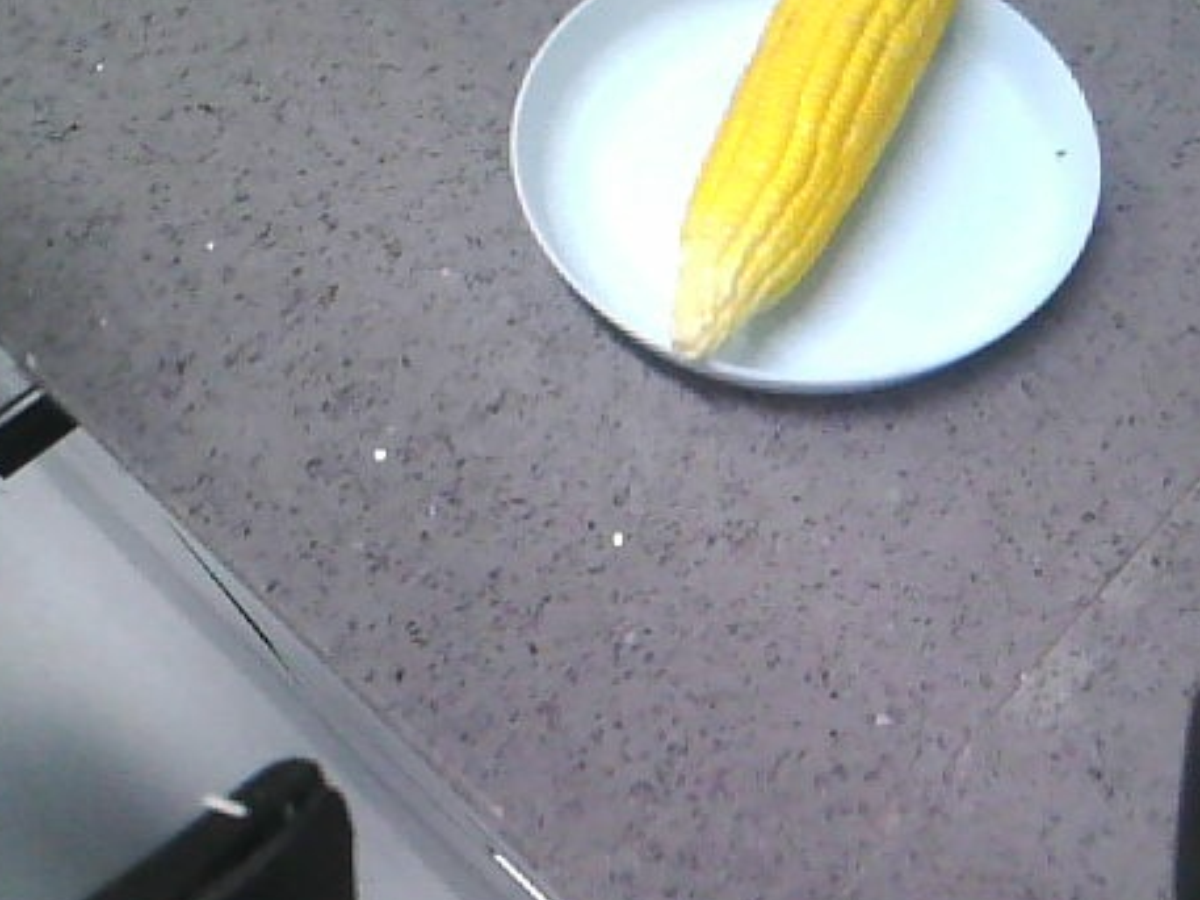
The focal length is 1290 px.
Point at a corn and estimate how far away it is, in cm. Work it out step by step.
Position in the image: (849, 40)
Opposite edges: (738, 90), (876, 160)
Span in the image = √((876 − 738)² + (160 − 90)²) = 155 px
Physical span ≈ 4.6 cm
Depth = focal length × physical span / span in the image = 1290 × 4.6 / 155 = 38.3 cm
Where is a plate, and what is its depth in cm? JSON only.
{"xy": [964, 229], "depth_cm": 41.4}
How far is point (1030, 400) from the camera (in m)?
0.389
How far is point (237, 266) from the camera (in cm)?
39.6
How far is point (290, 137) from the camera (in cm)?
42.1
